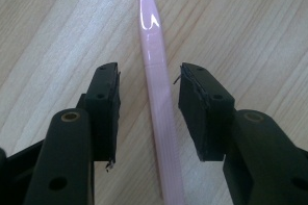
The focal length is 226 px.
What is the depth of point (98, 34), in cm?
13.0
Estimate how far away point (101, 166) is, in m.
0.135
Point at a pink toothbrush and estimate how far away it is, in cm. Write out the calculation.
Pixel: (157, 80)
Edge pixels: (147, 86), (169, 83)
Span in the image = √((169 - 147)² + (86 - 83)²) = 22 px
Physical span ≈ 1.3 cm
Distance = focal length × physical span / span in the image = 226 × 1.3 / 22 = 13.4 cm
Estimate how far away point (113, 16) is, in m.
0.130
